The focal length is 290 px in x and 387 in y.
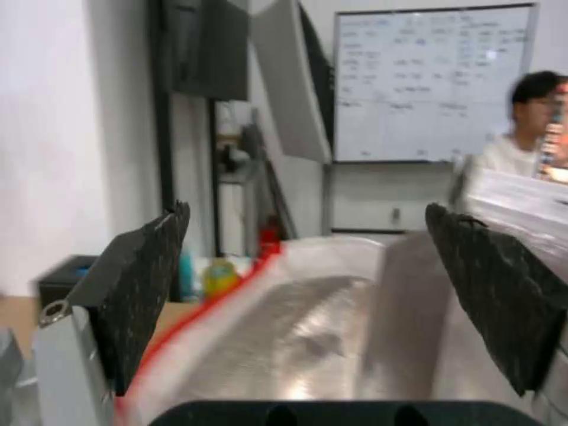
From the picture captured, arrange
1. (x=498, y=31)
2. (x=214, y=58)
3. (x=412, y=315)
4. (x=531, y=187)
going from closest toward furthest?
(x=531, y=187), (x=412, y=315), (x=214, y=58), (x=498, y=31)

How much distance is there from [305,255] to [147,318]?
17.2cm

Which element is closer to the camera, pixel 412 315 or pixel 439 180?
pixel 412 315

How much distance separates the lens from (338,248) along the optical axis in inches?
10.32

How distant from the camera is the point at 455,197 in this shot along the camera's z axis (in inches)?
75.17

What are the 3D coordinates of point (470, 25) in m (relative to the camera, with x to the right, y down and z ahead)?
(1.659, -1.259, 2.544)

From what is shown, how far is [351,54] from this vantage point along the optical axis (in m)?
2.579

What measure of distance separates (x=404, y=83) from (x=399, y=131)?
32.5 centimetres

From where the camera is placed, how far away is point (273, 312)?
9.67 inches

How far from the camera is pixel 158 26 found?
0.714m

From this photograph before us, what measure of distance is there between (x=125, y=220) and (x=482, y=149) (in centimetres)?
307.2

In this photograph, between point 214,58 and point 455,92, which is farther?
point 455,92

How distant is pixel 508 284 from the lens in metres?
0.083

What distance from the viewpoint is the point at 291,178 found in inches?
117.72

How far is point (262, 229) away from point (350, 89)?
4.256ft

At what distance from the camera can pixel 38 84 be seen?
660 millimetres

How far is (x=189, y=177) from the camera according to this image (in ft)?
4.137

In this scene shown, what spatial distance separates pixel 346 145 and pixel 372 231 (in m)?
0.778

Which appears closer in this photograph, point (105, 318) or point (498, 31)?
point (105, 318)

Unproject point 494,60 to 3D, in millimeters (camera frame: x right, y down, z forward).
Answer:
(1918, -1050, 2608)

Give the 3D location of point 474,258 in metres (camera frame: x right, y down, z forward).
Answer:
(0.064, 0.012, 0.096)

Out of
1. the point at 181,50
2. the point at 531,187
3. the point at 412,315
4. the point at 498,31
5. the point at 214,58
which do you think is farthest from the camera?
the point at 498,31

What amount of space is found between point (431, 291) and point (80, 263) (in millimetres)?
776
